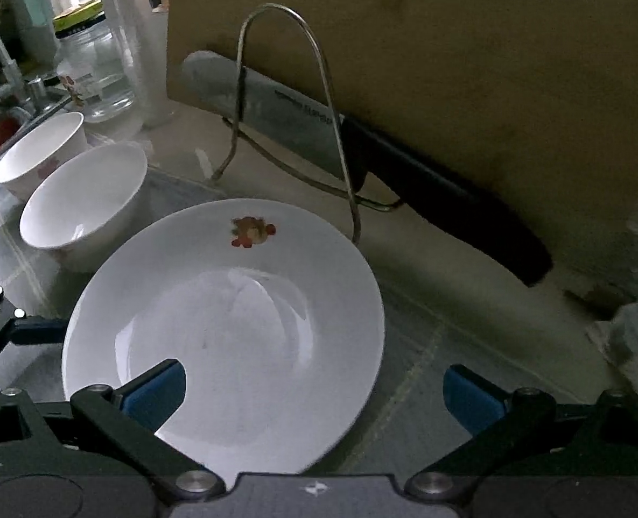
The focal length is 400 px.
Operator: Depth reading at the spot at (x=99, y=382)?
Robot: ~19.1 cm
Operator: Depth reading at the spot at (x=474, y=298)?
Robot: ~22.9 cm
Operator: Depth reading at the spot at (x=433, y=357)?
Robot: ~20.8 cm
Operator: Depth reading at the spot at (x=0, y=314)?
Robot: ~19.2 cm
